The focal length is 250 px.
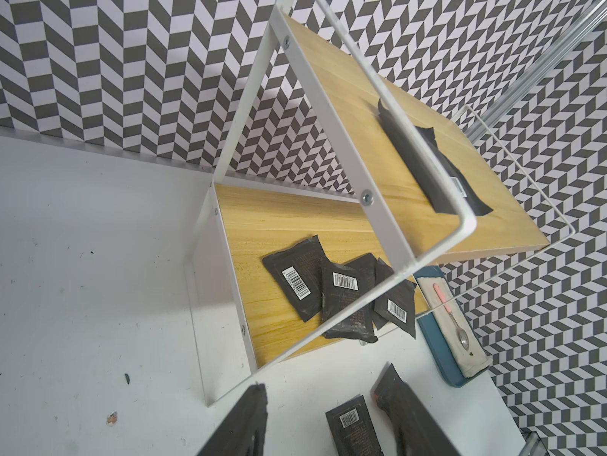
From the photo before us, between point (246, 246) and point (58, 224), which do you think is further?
point (58, 224)

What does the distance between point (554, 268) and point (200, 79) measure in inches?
34.29

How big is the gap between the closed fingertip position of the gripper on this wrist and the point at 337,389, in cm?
39.3

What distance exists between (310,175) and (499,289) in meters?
0.610

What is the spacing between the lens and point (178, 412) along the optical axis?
0.306m

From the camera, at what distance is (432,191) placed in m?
0.154

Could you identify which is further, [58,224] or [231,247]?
[58,224]

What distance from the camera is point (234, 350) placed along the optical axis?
37.6 centimetres

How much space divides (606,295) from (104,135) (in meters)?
1.052

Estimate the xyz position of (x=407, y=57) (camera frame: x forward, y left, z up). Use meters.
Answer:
(0.511, -0.208, 0.315)

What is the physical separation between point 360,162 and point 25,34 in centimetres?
44.8

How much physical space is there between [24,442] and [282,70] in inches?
21.30

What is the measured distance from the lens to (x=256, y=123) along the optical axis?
512 mm

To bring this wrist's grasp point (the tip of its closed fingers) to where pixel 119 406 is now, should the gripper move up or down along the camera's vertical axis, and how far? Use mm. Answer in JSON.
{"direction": "down", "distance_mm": 134}

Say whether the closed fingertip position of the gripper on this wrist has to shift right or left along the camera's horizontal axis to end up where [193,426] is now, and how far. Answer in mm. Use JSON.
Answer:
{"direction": "left", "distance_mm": 136}

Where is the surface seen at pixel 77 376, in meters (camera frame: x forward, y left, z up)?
(0.281, 0.250, -0.153)

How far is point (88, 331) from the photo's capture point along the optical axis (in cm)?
30.7

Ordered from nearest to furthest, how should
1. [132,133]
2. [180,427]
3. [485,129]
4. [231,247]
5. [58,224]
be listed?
[231,247] < [180,427] < [58,224] < [132,133] < [485,129]

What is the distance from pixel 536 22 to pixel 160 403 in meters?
0.939

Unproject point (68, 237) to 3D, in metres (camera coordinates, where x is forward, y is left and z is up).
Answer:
(0.349, 0.315, -0.013)

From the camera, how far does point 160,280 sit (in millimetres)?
378

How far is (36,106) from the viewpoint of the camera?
380mm

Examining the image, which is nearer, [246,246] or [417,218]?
[417,218]

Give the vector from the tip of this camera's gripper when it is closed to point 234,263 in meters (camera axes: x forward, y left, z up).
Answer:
(0.168, 0.073, 0.019)

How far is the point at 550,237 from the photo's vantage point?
0.619m

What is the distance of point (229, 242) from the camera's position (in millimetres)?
272

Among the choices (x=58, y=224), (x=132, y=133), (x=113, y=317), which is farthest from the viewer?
(x=132, y=133)
